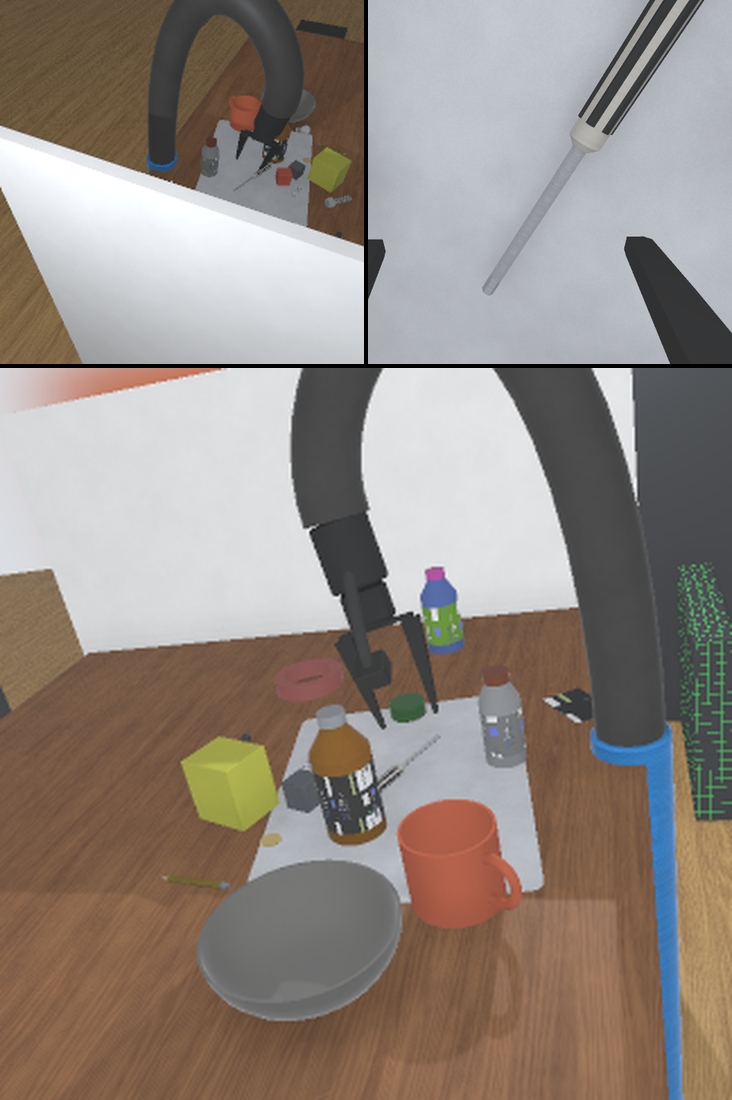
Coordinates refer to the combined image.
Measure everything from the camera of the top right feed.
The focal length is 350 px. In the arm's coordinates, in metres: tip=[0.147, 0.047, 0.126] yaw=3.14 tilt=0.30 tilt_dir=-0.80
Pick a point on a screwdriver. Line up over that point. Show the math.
Screwdriver: at (607, 107)
Where the gripper would land: (534, 170)
Error right in the image: about 0.026 m
Error up in the image: about 0.028 m
Image right, in the arm's axes = (cos(yaw), sin(yaw)) = (cos(3.14), sin(3.14)) = (-1.000, 0.002)
Image up, in the arm's axes = (-sin(yaw), cos(yaw)) = (-0.002, -1.000)
Move = error right * image right + error up * image up = 0.026 * (-1.000, 0.002) + 0.028 * (-0.002, -1.000) = (-0.026, -0.028) m
Target = tip + move = (0.147, 0.047) + (-0.026, -0.028) = (0.121, 0.019) m
Distance to move = sqrt((-0.026)^2 + (-0.028)^2) = 0.038 m
Lined up before the move (within 0.02 m)? 0.038 >= 0.02, so no
